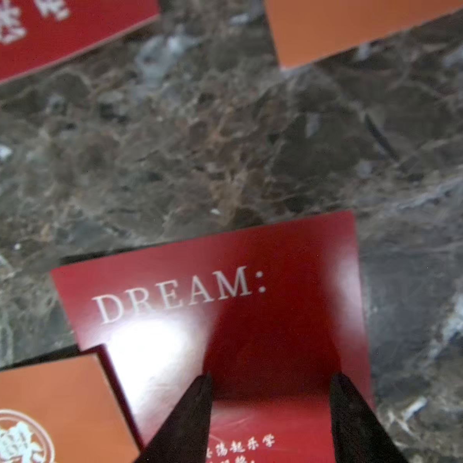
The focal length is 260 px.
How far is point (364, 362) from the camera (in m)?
0.094
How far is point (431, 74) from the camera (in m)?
0.074
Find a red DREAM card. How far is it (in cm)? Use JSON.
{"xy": [240, 306], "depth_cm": 8.9}
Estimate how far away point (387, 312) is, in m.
0.090
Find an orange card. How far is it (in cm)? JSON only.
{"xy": [40, 413], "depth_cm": 9.7}
